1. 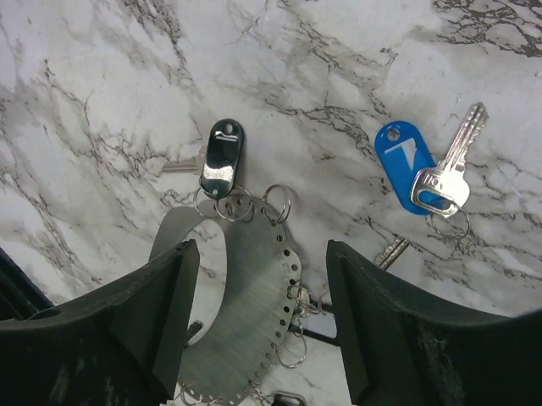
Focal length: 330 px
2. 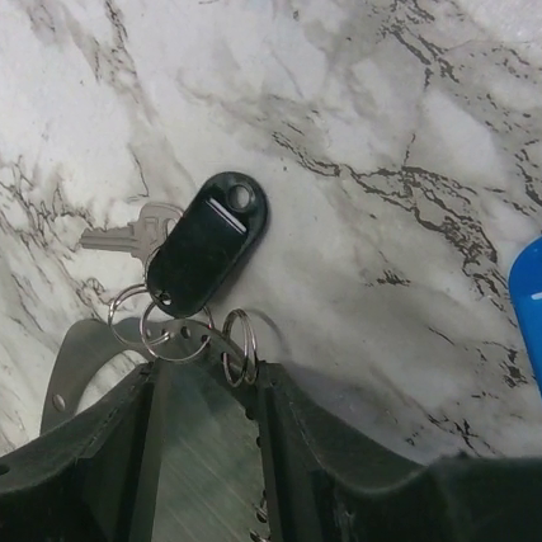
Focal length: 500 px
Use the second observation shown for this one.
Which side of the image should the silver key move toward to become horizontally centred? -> right
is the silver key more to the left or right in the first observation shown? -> right
